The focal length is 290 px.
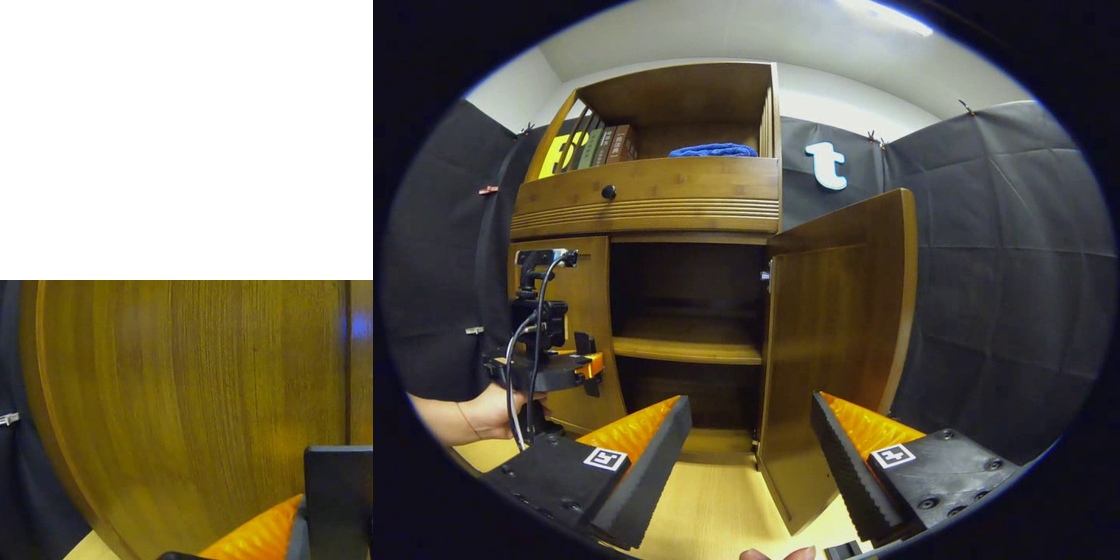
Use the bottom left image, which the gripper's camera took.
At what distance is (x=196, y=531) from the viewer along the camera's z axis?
19.8 centimetres

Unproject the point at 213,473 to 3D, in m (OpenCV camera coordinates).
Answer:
(0.013, 0.035, 0.166)

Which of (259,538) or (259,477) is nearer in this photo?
(259,538)

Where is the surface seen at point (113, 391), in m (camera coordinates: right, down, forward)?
(-0.046, -0.016, 0.174)

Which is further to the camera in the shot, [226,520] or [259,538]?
[226,520]

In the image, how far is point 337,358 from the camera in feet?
0.362

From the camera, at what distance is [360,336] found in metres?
0.100

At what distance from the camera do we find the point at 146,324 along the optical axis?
147 millimetres

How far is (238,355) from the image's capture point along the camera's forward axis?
0.428ft

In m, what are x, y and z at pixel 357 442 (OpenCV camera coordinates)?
(0.080, 0.015, 0.120)

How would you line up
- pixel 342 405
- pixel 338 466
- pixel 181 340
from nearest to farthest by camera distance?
pixel 338 466 < pixel 342 405 < pixel 181 340

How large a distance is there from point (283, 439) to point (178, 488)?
0.082 meters

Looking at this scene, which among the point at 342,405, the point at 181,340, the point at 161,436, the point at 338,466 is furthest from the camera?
the point at 161,436

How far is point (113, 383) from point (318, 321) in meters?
0.123

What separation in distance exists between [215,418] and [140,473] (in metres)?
0.078

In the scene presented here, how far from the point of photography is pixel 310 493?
0.107m

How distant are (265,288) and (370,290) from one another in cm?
4.9

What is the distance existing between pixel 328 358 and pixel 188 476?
11.3cm

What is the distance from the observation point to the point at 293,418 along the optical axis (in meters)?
0.131

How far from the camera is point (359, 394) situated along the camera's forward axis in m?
0.111

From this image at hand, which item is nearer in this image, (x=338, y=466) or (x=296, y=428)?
(x=338, y=466)

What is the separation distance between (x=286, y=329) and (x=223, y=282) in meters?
0.041

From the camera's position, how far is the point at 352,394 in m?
0.112
